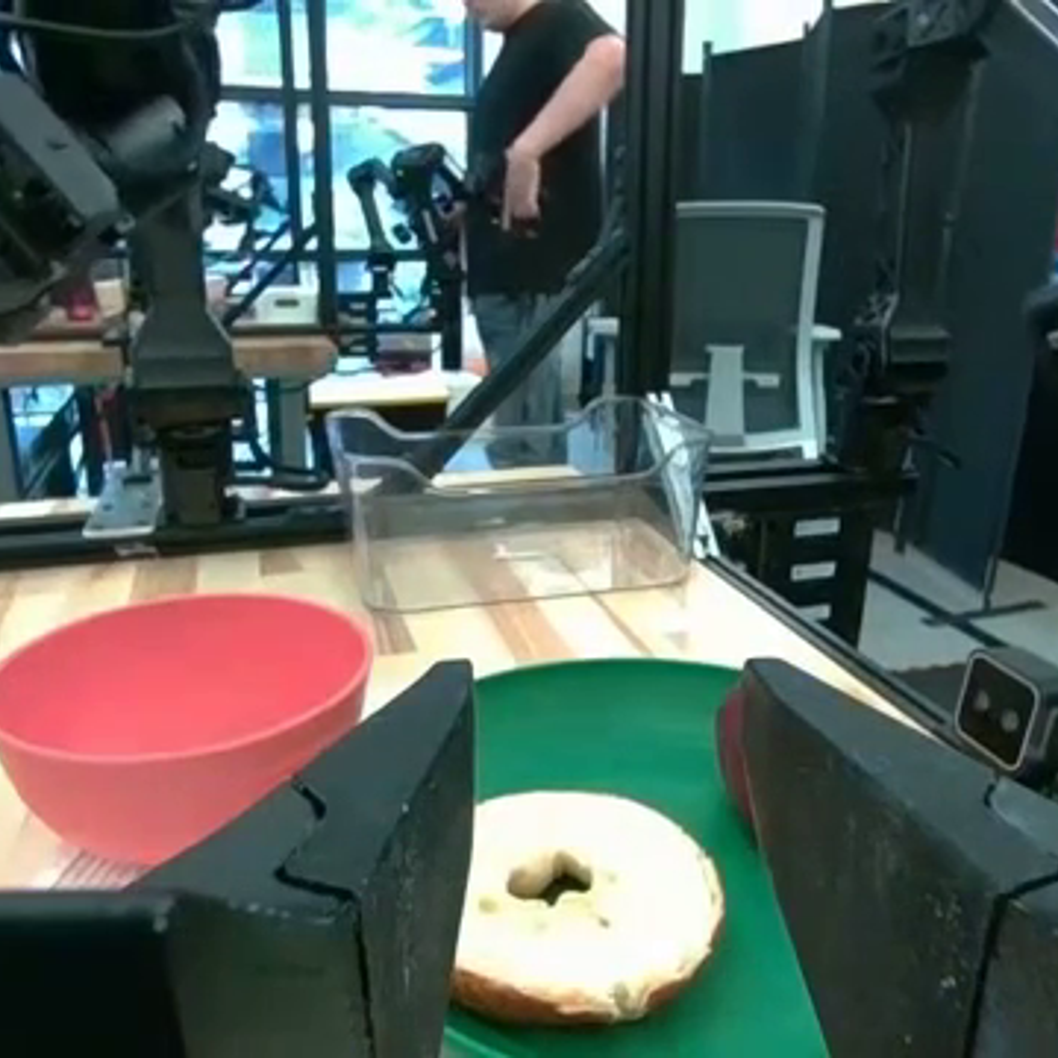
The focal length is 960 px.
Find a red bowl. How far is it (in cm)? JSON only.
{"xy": [157, 709], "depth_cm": 43.3}
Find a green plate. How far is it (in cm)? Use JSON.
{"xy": [589, 724], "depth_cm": 44.9}
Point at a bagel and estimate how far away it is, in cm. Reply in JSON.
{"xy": [589, 956], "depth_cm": 29.3}
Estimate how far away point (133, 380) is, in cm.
67.0
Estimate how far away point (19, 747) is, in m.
0.324
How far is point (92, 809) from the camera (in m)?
0.330
